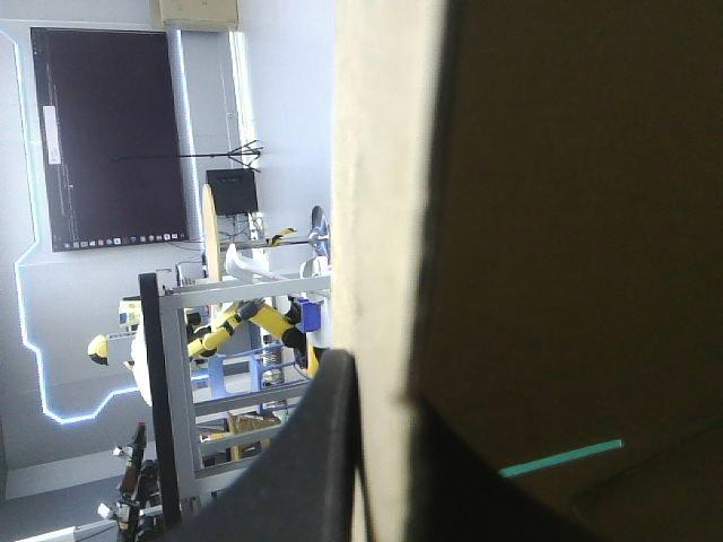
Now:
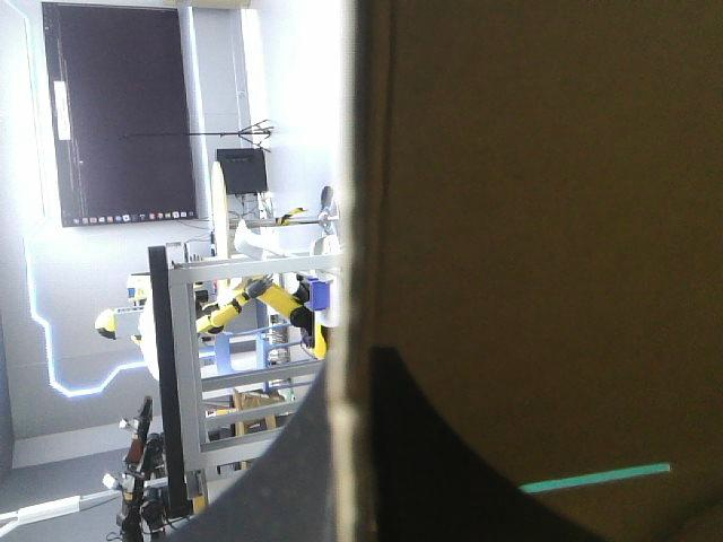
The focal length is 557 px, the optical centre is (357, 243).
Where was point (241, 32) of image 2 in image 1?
[229, 54]
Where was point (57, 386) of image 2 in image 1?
[49, 414]
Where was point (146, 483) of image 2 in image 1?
[141, 512]
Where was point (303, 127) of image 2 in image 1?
[292, 147]
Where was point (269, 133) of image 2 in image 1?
[259, 154]
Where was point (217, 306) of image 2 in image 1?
[209, 329]
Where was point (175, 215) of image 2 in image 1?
[166, 237]
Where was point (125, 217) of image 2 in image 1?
[116, 240]
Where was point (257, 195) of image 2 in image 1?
[247, 216]
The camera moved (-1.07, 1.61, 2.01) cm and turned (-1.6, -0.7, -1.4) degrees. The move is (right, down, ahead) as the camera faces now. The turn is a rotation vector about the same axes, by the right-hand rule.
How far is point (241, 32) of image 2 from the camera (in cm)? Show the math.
Match in image 1: (229, 54)
Lens distortion: small
With the camera's turn undone = (229, 54) rotated by (1.6, 0.7, 1.4) degrees = (240, 34)
Disparity in y = 34 - 32 = 2 px, too small to triangulate
Estimated depth: about 510.6 cm
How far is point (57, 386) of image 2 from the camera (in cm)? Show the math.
Match in image 1: (49, 414)
Lens distortion: small
With the camera's turn undone = (49, 414) rotated by (1.6, 0.7, 1.4) degrees = (56, 389)
Disparity in y = 389 - 386 = 3 px, too small to triangulate
Estimated depth: about 478.8 cm
